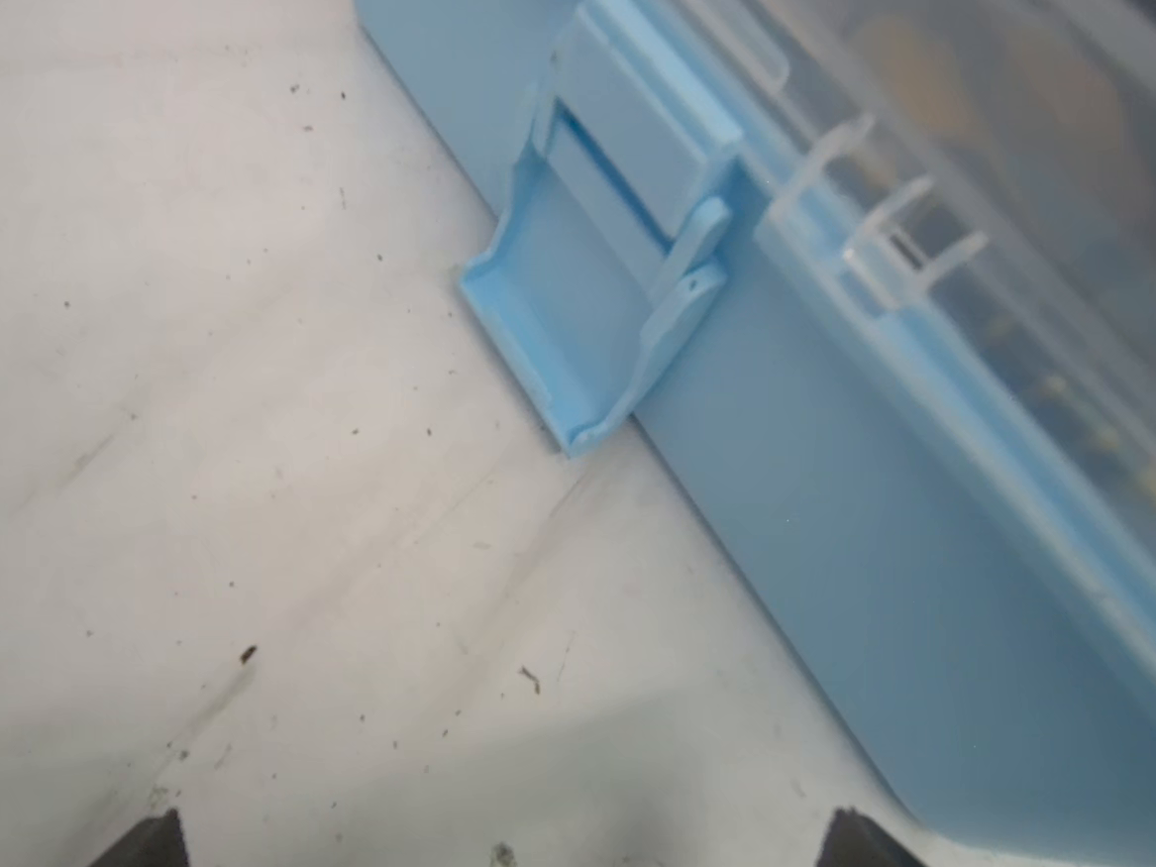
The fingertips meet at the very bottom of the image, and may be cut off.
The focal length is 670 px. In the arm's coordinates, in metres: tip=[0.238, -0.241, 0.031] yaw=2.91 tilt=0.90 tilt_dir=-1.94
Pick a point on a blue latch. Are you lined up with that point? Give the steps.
Blue latch: pixel (590, 286)
Spot straight below the gripper: (477, 854)
Gap right in the image: about 0.019 m
Gap up in the image: about 0.096 m
Image right, in the arm's axes = (cos(yaw), sin(yaw)) = (cos(2.91), sin(2.91)) = (-0.973, 0.230)
Image up, in the arm's axes = (-sin(yaw), cos(yaw)) = (-0.230, -0.973)
Move = gap right * image right + gap up * image up = 0.019 * (-0.973, 0.230) + 0.096 * (-0.230, -0.973) = (-0.041, -0.089) m
New position = tip + move = (0.238, -0.241) + (-0.041, -0.089) = (0.197, -0.330) m
Distance to move = sqrt((-0.041)^2 + (-0.089)^2) = 0.098 m
Lined up (within 0.02 m)? 0.098 >= 0.02, so no
